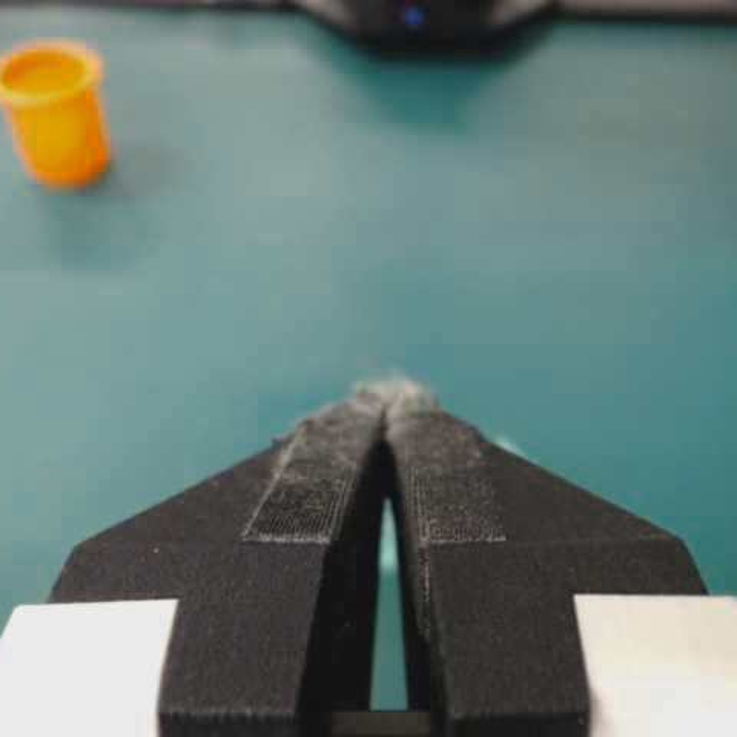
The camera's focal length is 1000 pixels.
Q1. Wider than 80 millimetres? I mean the yellow container. Answer in JSON.
A1. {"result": false}

Q2. The yellow container — real length in mm? Answer in JSON.
A2. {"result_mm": 80}

